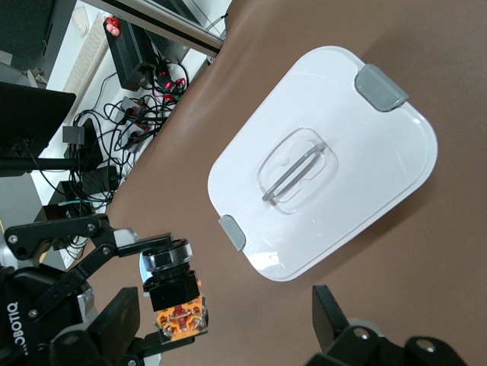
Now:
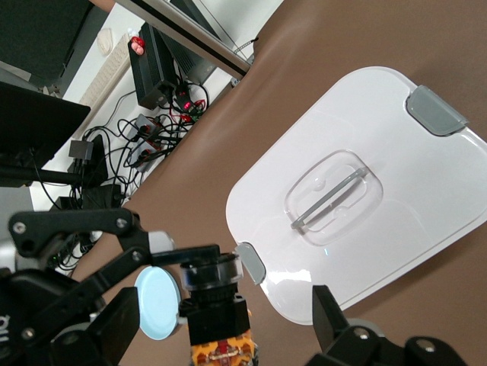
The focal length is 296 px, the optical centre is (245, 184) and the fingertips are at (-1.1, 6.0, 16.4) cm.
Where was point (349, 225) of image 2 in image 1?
[312, 194]
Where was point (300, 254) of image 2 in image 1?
[273, 222]
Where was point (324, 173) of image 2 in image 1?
[289, 149]
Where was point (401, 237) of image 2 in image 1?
[354, 203]
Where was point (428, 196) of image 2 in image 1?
[375, 166]
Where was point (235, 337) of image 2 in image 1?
[187, 302]
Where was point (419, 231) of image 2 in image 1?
[368, 197]
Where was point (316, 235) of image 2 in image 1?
[286, 205]
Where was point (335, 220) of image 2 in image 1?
[300, 191]
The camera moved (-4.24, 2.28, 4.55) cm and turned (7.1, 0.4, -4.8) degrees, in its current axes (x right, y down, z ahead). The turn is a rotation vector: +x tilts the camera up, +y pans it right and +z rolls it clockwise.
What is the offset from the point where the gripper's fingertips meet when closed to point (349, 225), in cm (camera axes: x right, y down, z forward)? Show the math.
Match in image 1: (312, 194)
Lens distortion: small
Without the rotation = (312, 194) rotated by (-7.1, -0.4, 4.8) degrees = (308, 237)
Disparity in x = 308 - 349 = -41 px
Pixels from centre = 308 - 245 = 63 px
Depth = (focal length · move right - pixels from centre · move ahead) / disparity = (296 · (-4.24) - 63 · 4.55) / (-41) = (-1255.04 - 286.65) / (-41) = -1541.69 / (-41) = 37.6 cm
Right of the camera = (x - centre x) · depth / focal length = (349 - 245) · 37.6 / 296 = 13.2 cm
Down from the camera = (y - centre y) · depth / focal length = (225 - 184) · 37.6 / 296 = 5.2 cm
From the fingertips = (right, down, depth) - fingertips = (13.2, 5.2, 37.6) - (-1.1, 6.0, 16.4) = (14.3, -0.8, 21.2) cm
Is that point where the fingertips would close? no
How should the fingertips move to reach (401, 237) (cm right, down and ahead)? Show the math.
Match in image 1: (354, 203)
Lens distortion: small
Without the rotation = (354, 203) rotated by (-7.1, -0.4, 4.8) degrees = (350, 249)
Disparity in x = 350 - 401 = -51 px
Pixels from centre = 350 - 245 = 105 px
Depth = (focal length · move right - pixels from centre · move ahead) / disparity = (296 · (-4.24) - 105 · 4.55) / (-51) = (-1255.04 - 477.75) / (-51) = -1732.79 / (-51) = 34.0 cm
Right of the camera ≈ 18.1 cm
Down from the camera ≈ 6.2 cm
From the fingertips = (right, down, depth) - fingertips = (18.1, 6.2, 34.0) - (-1.1, 6.0, 16.4) = (19.2, 0.2, 17.6) cm
Is that point where the fingertips would close? no
